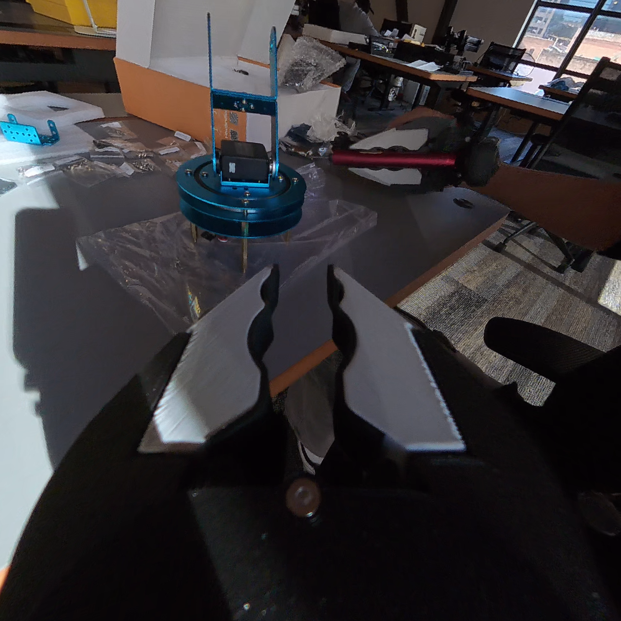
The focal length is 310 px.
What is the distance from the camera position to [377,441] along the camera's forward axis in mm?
69

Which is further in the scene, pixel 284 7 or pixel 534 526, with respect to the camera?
pixel 284 7

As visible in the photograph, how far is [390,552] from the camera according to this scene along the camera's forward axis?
1.86 inches

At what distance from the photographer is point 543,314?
1.62 m

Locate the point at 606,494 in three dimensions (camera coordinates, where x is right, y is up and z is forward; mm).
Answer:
(235, -145, 255)

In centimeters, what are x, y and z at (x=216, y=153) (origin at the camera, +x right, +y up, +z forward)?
(-8.4, 14.0, 26.6)

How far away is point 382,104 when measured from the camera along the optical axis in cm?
425.3

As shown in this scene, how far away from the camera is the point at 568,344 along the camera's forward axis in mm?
435

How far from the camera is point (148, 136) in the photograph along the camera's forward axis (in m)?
0.51

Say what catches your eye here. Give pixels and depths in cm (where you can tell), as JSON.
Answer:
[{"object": "red handle", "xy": [393, 158], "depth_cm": 40.3}, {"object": "tall blue U-bracket", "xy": [245, 102], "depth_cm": 25.9}, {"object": "black servo", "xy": [244, 165], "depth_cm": 26.4}, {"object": "clear plastic bag", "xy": [163, 264]}]

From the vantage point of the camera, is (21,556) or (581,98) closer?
(21,556)

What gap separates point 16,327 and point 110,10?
61.06 inches

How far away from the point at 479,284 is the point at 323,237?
63.93 inches

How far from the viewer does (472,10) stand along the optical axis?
4570 millimetres

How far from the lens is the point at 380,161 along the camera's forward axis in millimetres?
408

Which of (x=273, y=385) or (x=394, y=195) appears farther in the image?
(x=394, y=195)

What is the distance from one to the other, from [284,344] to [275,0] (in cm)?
77.5

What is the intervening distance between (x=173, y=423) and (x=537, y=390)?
154.3cm
